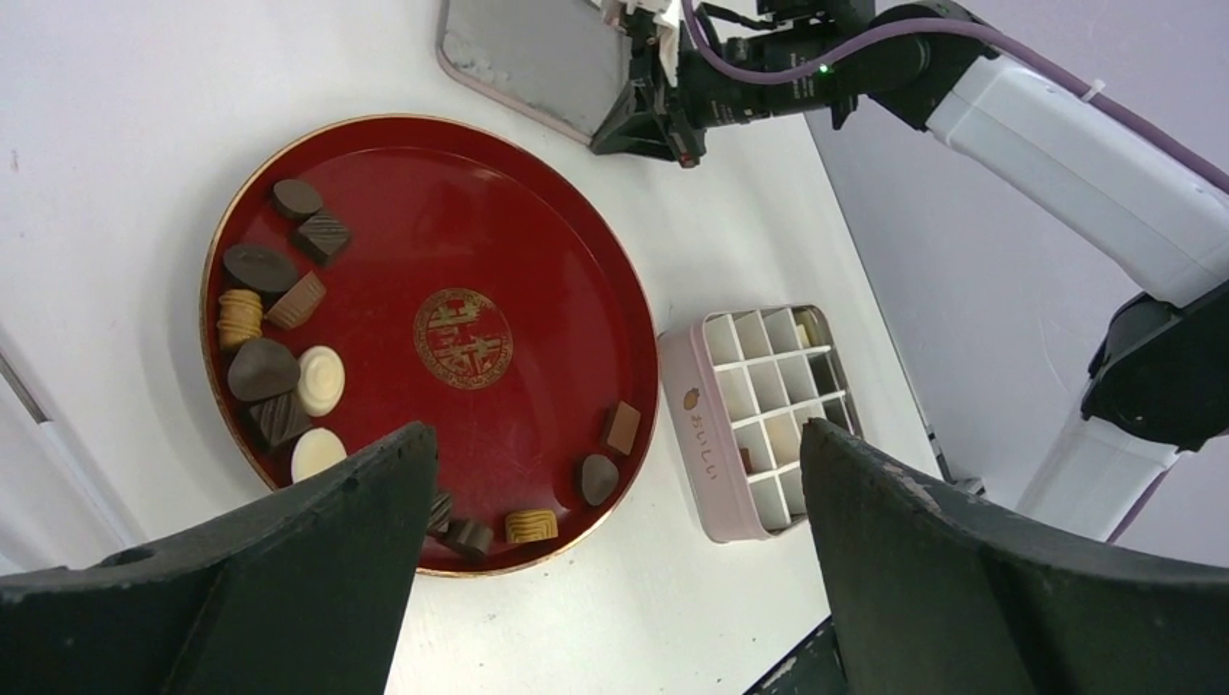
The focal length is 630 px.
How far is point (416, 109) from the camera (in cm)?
45.1
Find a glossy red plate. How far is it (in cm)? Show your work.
Pixel: (484, 322)
Opposite edges: (222, 222), (643, 455)
Apparent size = √((643 - 222)² + (455 - 222)²) = 481 px
Physical size ≈ 29.7 cm
Distance from the camera = focal length · physical size / apparent size = 630 · 29.7 / 481 = 38.9 cm
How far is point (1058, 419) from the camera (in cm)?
75.5
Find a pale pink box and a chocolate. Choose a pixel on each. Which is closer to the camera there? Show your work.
Pale pink box: at (752, 380), depth ≈ 53.6 cm
Chocolate: at (263, 377), depth ≈ 31.8 cm
Depths: 31.8 < 53.6
Answer: chocolate
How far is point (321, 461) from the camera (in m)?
0.327
